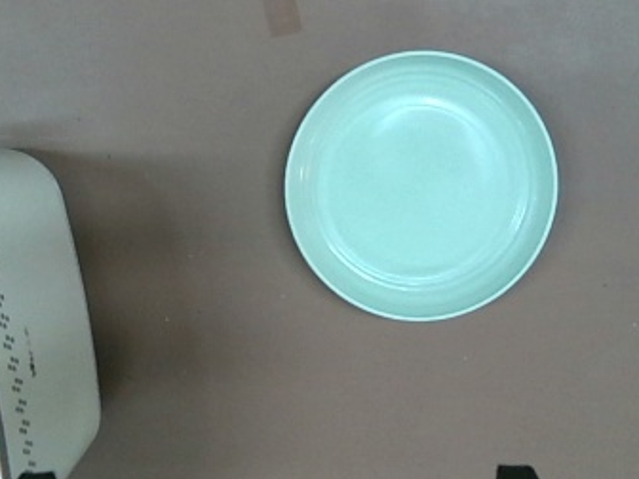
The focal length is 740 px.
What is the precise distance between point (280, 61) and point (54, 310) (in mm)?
240

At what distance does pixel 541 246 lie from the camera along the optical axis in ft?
1.807

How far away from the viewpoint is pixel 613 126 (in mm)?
553

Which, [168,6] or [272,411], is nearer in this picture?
[168,6]

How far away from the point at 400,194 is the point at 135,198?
0.666 feet

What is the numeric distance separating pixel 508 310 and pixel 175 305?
10.32 inches

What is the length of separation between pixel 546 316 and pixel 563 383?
5.8cm

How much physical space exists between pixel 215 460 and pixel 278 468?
0.052 m

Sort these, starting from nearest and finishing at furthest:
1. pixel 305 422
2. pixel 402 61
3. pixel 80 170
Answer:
pixel 402 61 → pixel 80 170 → pixel 305 422

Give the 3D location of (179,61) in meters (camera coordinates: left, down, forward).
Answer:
(0.105, -0.134, 0.549)

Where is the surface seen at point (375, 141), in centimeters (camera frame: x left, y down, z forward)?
(-4.2, -7.4, 55.0)

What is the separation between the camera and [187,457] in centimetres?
61.0

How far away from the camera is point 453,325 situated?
0.585m

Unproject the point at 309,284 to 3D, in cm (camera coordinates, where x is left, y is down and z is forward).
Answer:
(0.8, 3.5, 58.0)

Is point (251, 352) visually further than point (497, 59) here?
Yes

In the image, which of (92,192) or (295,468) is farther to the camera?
(295,468)

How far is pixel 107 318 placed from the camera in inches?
23.16

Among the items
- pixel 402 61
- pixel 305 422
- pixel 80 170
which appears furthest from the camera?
pixel 305 422

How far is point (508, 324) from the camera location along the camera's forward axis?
0.584m

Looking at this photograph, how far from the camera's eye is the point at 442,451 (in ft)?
1.986

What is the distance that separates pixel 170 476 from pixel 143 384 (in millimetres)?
81

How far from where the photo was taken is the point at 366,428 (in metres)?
0.602

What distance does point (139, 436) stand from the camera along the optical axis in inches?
23.89
